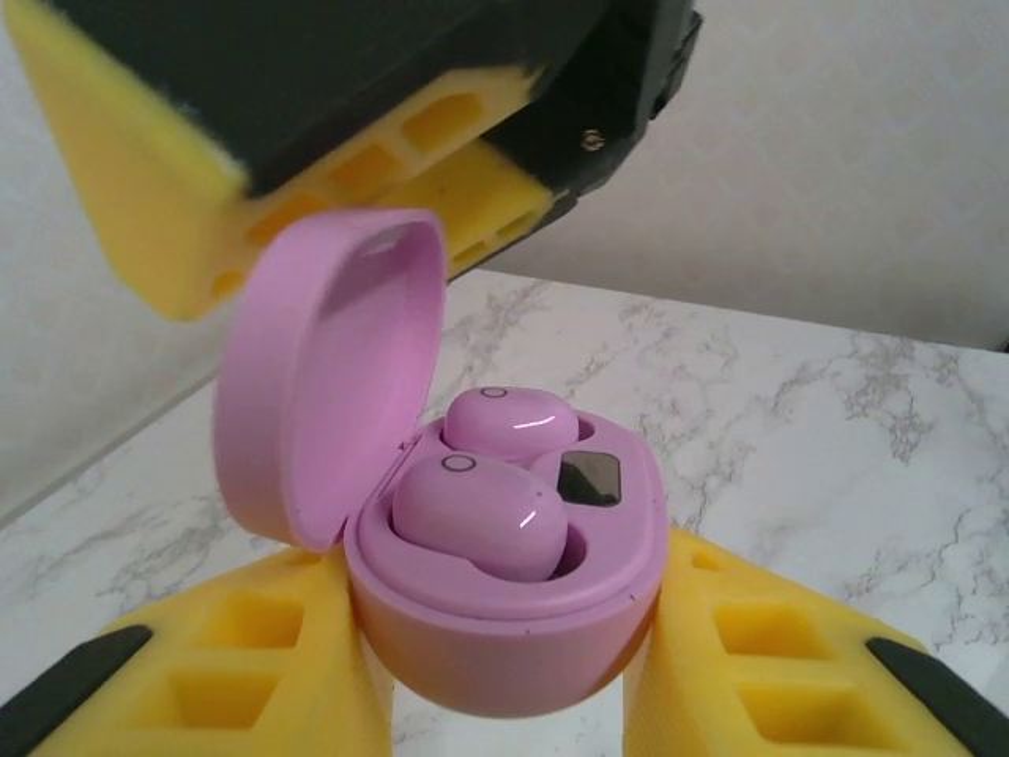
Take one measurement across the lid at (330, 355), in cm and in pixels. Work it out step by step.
Real size ≈ 3.8 cm
Edge pixels: (280, 540), (370, 211)
Apparent size = sqrt((370 - 280)^2 + (540 - 211)^2) = 341 px
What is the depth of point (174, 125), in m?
0.06
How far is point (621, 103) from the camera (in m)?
0.12
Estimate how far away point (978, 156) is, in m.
0.53
